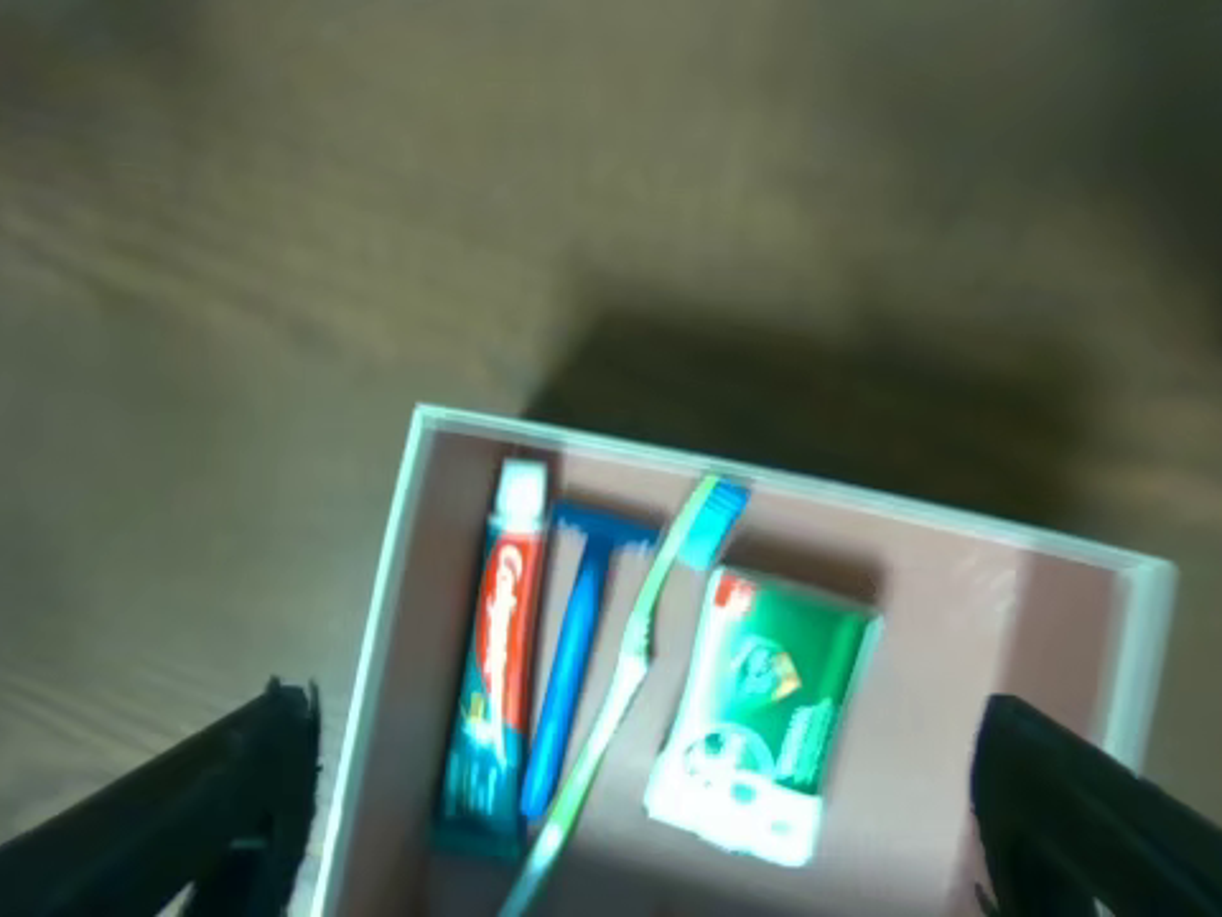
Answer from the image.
Input: Is the width of the green soap packet above 3.2 cm?
Output: Yep
Input: In three-dimensional space, how far apart are the red-and-white toothpaste tube near (477,818) and the blue razor near (612,536) in centimetres?
Output: I'd say 11.5 cm.
Input: Let me know the depth of the red-and-white toothpaste tube. (Unit: centimetres)
Output: About 29.9 cm.
Input: how long the green soap packet is in centimetres?
Output: around 9.0 cm
Input: Compute the depth of the blue razor near (612,536) in camera coordinates. (Unit: centimetres)
Output: It's about 29.3 cm away.
